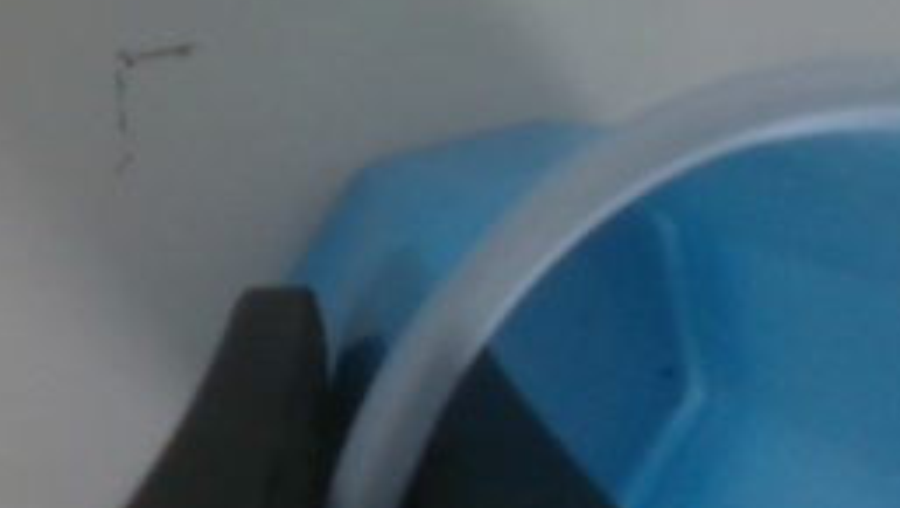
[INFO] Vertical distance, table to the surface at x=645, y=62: 0 mm.
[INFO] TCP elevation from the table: 57 mm.
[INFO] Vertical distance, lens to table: 175 mm.
